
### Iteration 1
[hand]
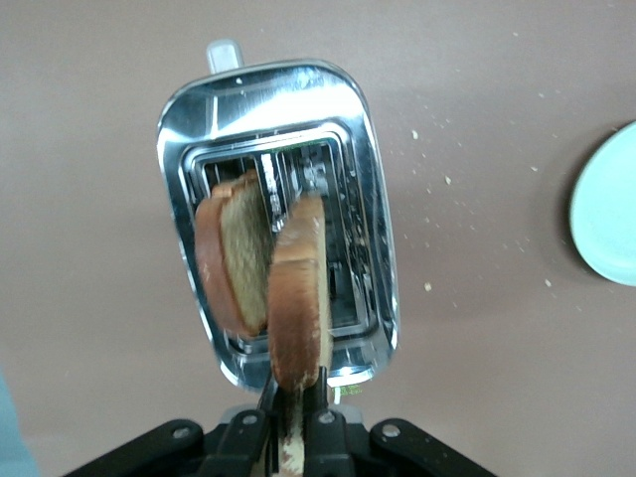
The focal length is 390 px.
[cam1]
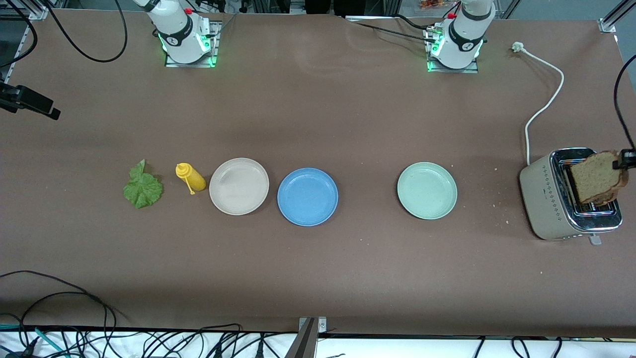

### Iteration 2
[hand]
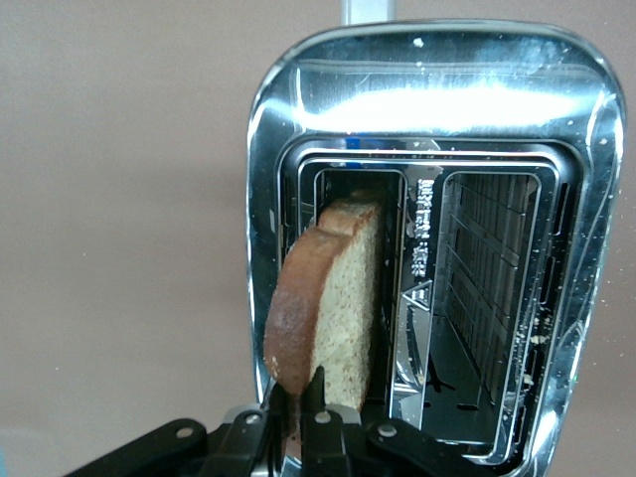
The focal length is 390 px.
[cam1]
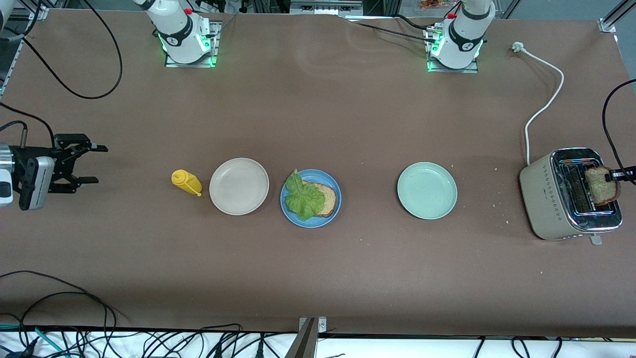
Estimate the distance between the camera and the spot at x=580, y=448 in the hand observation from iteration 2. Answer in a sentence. The spot at x=580, y=448 in the hand observation from iteration 2 appears at a camera distance of 392 millimeters.
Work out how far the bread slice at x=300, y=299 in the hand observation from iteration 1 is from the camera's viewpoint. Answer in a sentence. The bread slice at x=300, y=299 in the hand observation from iteration 1 lies at roughly 143 millimeters from the camera.
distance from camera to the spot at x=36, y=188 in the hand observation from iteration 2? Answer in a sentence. Measured from the camera, the spot at x=36, y=188 in the hand observation from iteration 2 is 361 millimeters away.
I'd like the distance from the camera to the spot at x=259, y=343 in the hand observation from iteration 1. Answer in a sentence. The distance between the lens and the spot at x=259, y=343 in the hand observation from iteration 1 is 296 millimeters.
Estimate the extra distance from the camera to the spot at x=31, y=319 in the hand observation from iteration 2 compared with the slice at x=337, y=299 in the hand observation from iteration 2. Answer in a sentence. From the camera, the spot at x=31, y=319 in the hand observation from iteration 2 is more distant than the slice at x=337, y=299 in the hand observation from iteration 2 by 261 millimeters.
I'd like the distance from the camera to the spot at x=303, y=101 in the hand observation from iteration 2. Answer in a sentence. The z-distance from the camera to the spot at x=303, y=101 in the hand observation from iteration 2 is 147 millimeters.
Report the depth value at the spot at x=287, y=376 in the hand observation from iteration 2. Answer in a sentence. The distance from the camera to the spot at x=287, y=376 in the hand observation from iteration 2 is 138 millimeters.
